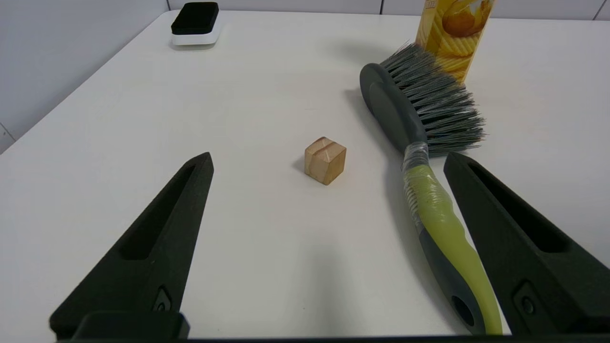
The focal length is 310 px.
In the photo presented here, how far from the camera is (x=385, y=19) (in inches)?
23.23

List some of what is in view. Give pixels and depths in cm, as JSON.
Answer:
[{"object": "small wooden cube", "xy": [326, 160], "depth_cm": 23.8}]

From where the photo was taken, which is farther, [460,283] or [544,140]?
[544,140]

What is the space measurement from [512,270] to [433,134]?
199 mm

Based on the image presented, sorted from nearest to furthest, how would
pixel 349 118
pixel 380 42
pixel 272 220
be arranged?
pixel 272 220
pixel 349 118
pixel 380 42

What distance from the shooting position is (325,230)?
0.220 m

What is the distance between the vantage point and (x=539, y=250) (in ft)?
0.241

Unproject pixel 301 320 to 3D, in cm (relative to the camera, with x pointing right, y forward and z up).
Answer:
(-0.5, 17.4, -8.2)

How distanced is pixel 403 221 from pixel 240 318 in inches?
5.13

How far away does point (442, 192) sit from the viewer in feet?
0.674

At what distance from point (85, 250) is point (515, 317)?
238 mm

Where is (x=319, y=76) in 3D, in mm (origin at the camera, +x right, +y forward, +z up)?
(12, 401, 130)

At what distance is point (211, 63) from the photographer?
1.387 ft

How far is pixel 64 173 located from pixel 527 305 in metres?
0.319

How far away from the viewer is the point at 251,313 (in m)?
0.176

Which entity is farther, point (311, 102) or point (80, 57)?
point (80, 57)

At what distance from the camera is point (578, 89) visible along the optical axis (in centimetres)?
38.9

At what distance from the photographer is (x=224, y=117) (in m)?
0.324
